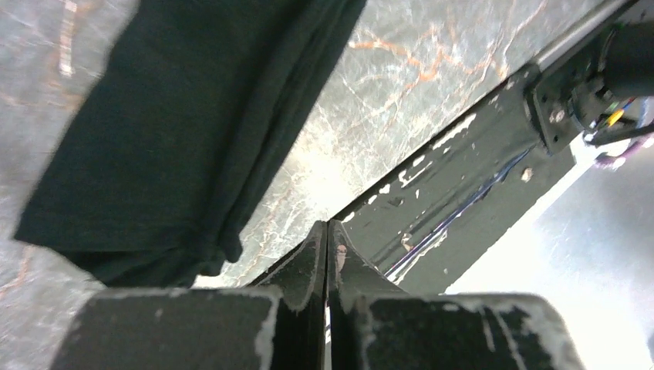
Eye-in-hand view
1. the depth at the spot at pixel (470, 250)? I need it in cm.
28.2 cm
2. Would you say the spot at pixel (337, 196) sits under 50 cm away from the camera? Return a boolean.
true
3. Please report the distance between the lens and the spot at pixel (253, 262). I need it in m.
0.211 m
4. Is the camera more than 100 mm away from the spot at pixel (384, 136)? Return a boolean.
true
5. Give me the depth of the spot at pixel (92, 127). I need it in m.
0.146 m
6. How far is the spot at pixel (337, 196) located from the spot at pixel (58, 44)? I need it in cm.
16.6 cm
